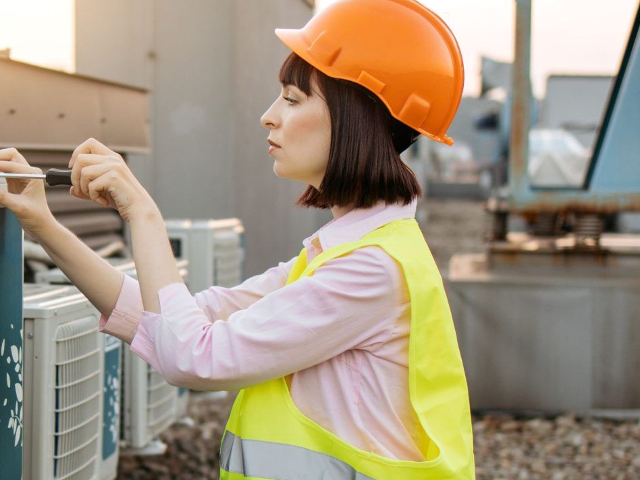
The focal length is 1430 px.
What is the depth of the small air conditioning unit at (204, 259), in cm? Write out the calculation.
Opposite edges: (168, 235), (243, 235)
Real size ≈ 26.4 cm
Size in the image = 243 - 168 = 75 px
Distance = focal length × real size / size in the image = 1430 × 26.4 / 75 = 503.4 cm
